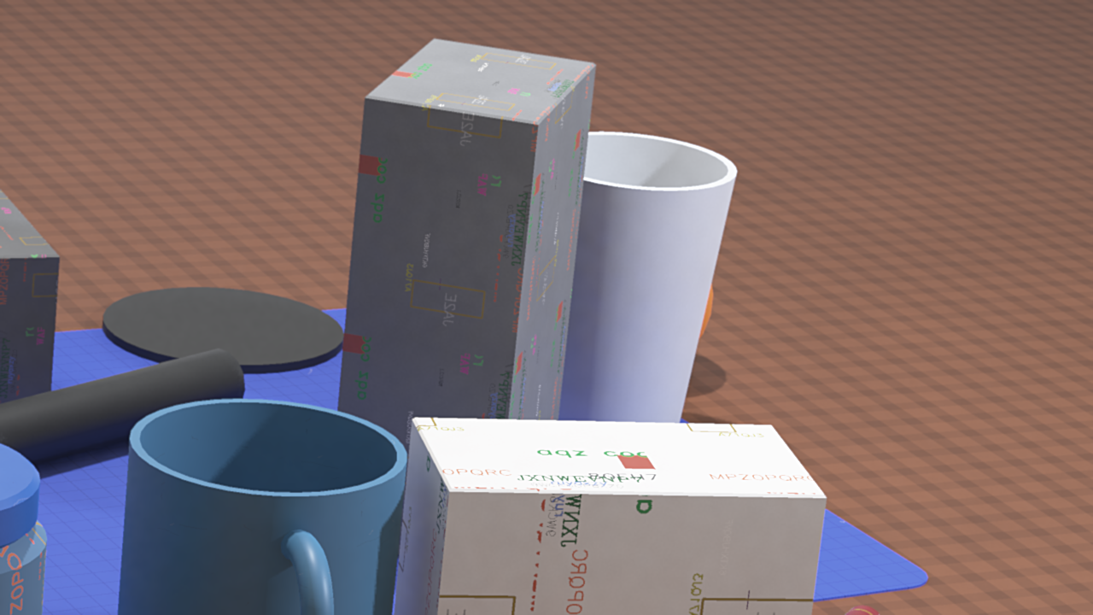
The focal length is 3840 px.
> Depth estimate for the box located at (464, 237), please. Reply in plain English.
Measured from the camera, the box located at (464, 237) is 1.30 m away.
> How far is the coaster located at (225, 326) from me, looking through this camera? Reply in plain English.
The picture puts the coaster located at (225, 326) at a depth of 1.54 m.
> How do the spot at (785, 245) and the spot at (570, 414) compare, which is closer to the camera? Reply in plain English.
Comparing the spot at (785, 245) and the spot at (570, 414), the smaller distance from the camera belongs to the spot at (570, 414).
